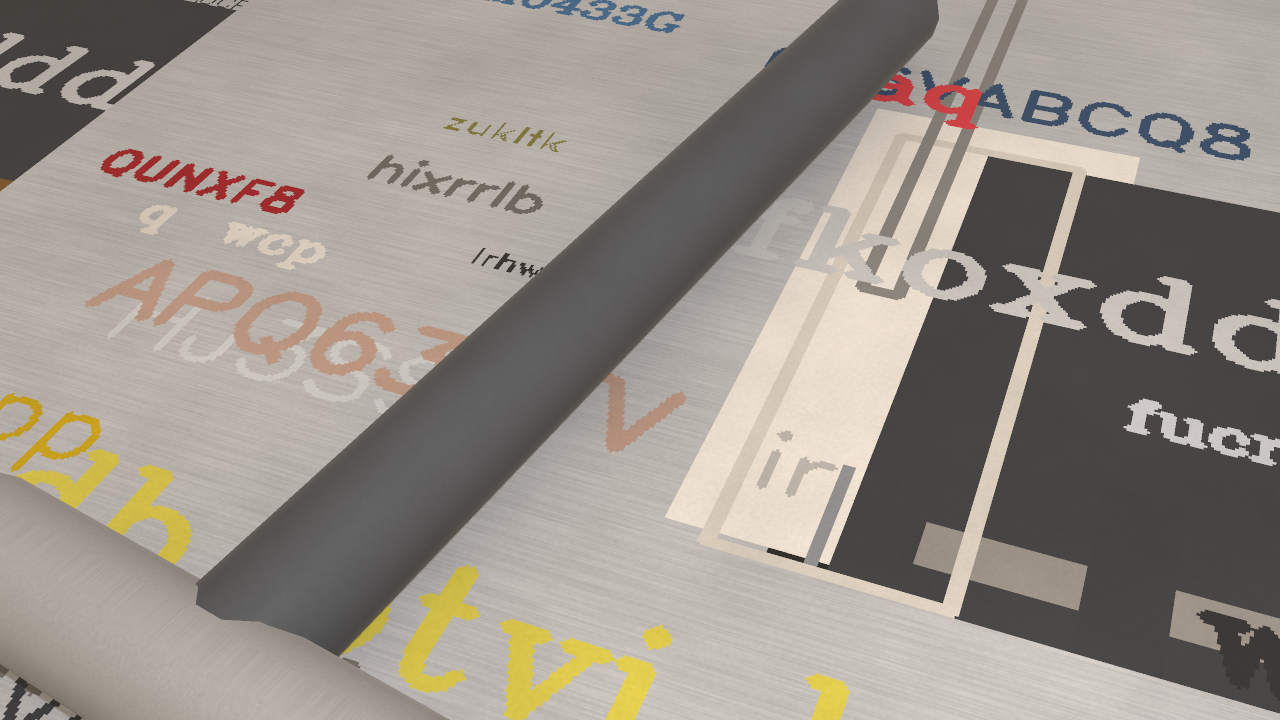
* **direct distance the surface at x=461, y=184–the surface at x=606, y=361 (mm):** 92
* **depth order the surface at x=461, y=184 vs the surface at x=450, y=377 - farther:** surface at x=461, y=184
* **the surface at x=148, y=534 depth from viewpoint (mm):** 258
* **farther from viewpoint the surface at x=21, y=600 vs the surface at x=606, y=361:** surface at x=606, y=361
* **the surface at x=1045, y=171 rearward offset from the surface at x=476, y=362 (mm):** 90
